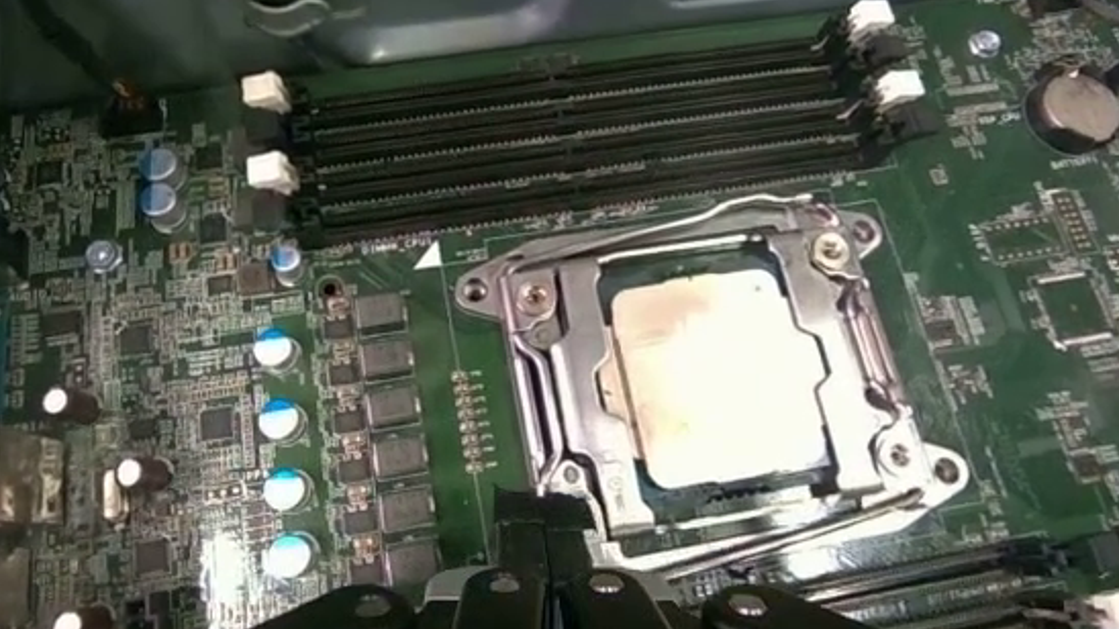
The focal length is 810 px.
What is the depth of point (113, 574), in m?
0.161
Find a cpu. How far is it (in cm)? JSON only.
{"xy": [725, 370], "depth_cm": 17.5}
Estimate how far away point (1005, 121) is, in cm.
21.0
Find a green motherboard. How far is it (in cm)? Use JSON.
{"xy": [209, 413], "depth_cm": 17.3}
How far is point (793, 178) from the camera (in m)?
0.200
